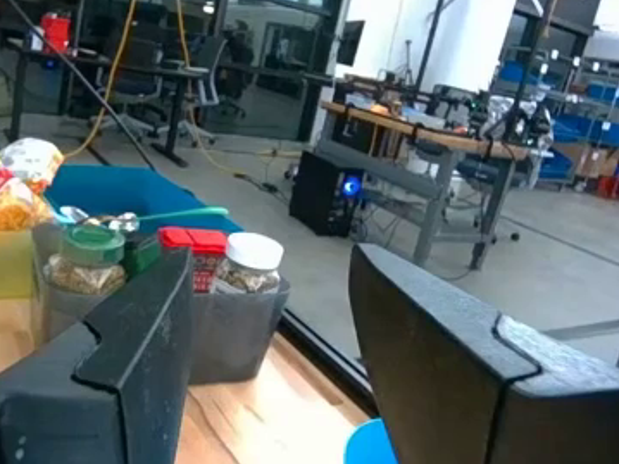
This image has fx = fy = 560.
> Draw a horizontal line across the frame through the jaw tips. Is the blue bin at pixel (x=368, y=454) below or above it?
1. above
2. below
2
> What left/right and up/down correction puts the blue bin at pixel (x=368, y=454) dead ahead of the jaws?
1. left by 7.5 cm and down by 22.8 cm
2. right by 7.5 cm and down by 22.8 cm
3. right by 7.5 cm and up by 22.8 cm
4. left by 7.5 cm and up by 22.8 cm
2
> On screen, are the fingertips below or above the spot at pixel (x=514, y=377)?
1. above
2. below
1
